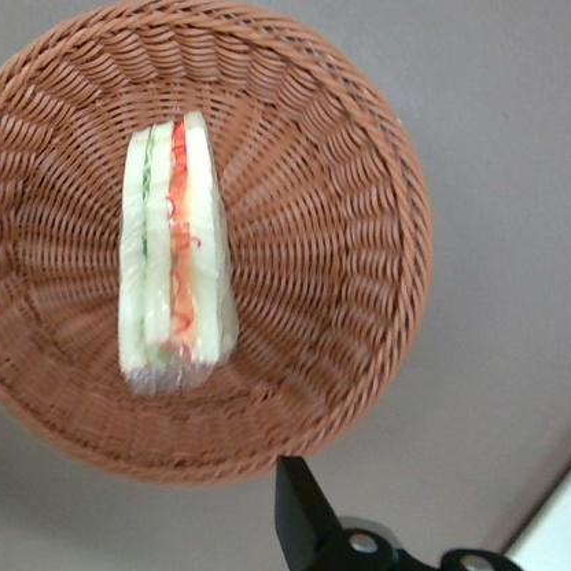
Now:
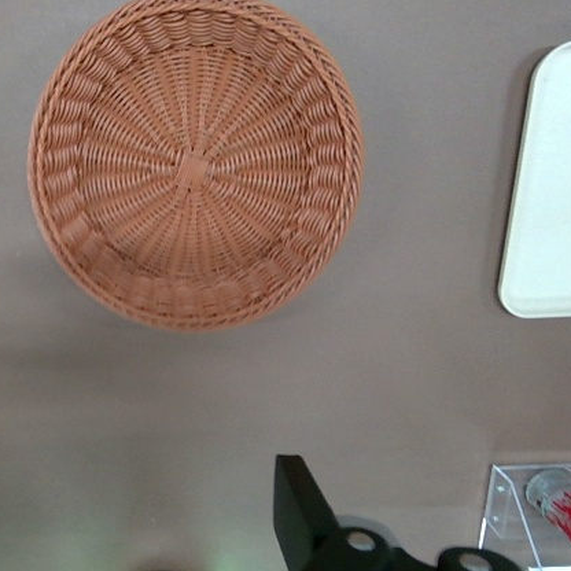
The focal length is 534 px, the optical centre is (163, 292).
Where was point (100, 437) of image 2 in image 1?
out of view
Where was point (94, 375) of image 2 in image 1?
out of view
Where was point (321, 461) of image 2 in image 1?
out of view
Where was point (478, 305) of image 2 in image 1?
hidden
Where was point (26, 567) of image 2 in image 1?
out of view
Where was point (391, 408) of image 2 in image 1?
out of view
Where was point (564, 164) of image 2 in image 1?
out of view
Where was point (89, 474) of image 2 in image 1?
out of view
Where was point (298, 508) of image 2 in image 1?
on the gripper
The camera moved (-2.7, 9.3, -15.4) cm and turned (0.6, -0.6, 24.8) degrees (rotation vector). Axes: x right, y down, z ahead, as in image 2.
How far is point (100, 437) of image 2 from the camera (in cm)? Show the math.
In image 1: out of view, so can't triangulate
Depth: about 60.8 cm
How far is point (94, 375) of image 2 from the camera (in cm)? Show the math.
In image 1: out of view, so can't triangulate
Depth: about 58.6 cm
